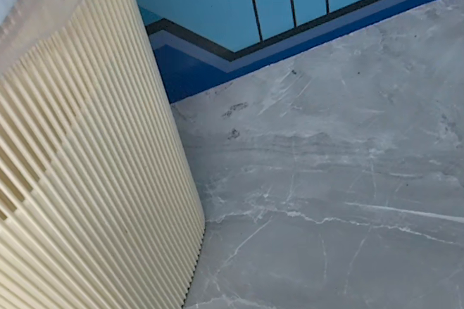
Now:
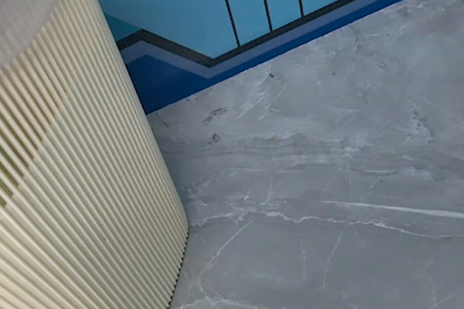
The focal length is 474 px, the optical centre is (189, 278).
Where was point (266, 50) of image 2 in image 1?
[289, 46]
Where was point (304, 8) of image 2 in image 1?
[330, 5]
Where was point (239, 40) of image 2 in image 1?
[261, 34]
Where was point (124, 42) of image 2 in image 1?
[149, 29]
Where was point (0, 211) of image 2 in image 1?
[25, 196]
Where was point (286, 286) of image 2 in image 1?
[306, 288]
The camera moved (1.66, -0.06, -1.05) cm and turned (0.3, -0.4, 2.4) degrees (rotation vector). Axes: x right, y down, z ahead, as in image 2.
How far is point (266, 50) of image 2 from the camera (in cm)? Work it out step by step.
Same point in image 1: (289, 46)
Lens distortion: small, but non-square pixels can throw off triangulation
Depth by eye ≈ 51.8 cm
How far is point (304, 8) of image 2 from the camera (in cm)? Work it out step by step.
Same point in image 1: (330, 5)
Lens distortion: small, but non-square pixels can throw off triangulation
Depth by eye ≈ 50.3 cm
